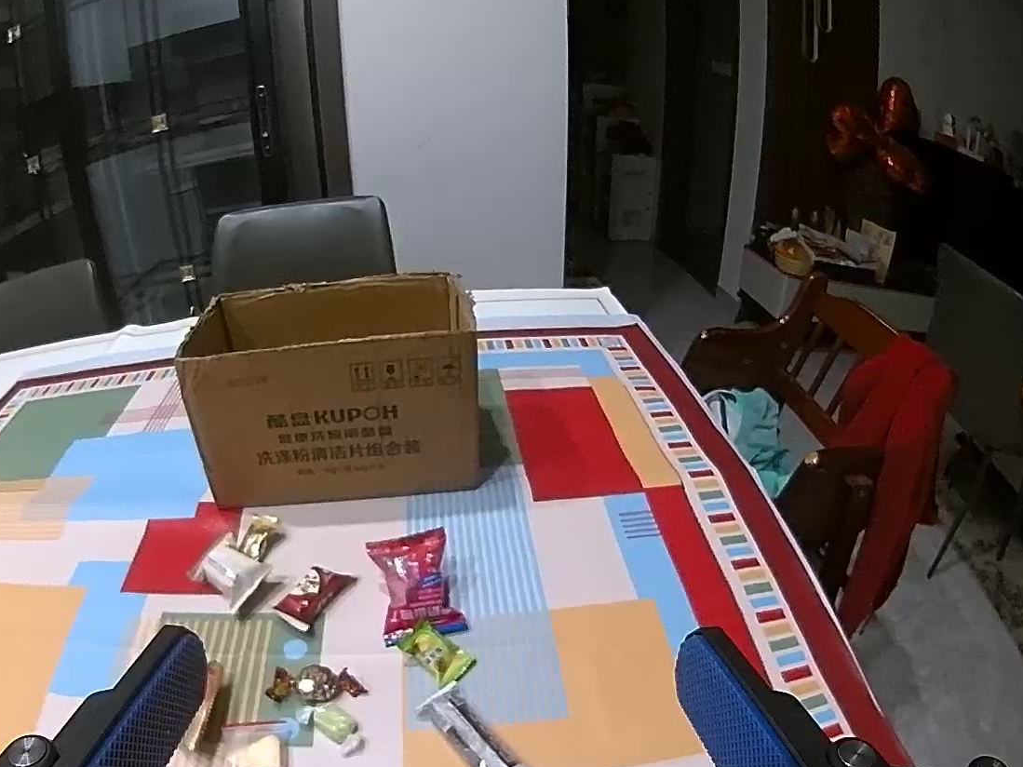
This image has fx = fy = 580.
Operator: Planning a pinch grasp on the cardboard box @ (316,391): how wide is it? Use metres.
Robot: 0.229 m wide.
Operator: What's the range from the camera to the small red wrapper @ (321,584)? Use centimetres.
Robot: Maybe 40.2 cm.
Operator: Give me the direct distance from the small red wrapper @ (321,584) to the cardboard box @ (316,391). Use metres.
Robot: They're about 0.143 m apart.
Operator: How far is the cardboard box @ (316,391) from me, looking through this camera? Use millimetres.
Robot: That's 424 mm.
